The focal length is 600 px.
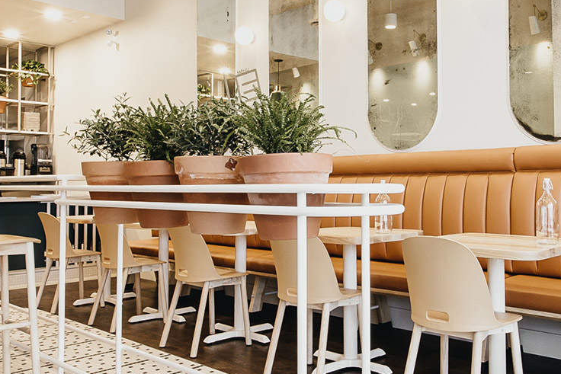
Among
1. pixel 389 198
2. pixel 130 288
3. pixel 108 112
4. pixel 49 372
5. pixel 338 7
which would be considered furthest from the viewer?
pixel 108 112

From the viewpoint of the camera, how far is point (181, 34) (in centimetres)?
659

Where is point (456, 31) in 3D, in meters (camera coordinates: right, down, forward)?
(1.24, -1.09, 4.14)

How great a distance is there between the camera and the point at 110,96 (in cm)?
763

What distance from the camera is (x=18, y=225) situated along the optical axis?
21.9 feet

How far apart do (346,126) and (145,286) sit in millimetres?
2768

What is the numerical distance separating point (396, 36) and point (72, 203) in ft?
9.53

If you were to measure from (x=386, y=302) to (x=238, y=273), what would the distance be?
124cm

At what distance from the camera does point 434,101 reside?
4.28 metres

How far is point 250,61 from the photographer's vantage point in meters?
5.80

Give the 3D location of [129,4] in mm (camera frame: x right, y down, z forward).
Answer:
(-1760, -2162, 7352)

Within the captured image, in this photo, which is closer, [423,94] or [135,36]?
[423,94]

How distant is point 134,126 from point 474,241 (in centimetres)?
167

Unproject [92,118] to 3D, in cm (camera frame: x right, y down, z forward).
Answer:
(-224, -83, 749)

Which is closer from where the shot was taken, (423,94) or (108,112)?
(423,94)

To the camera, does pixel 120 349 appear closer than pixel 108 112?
Yes

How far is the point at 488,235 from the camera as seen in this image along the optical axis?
3.18 metres

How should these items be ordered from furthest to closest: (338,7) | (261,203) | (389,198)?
(338,7) → (389,198) → (261,203)

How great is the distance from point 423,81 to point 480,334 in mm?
2393

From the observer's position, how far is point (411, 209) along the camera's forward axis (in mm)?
4167

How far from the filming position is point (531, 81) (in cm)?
372

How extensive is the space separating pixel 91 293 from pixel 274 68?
9.45 feet

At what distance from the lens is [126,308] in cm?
531
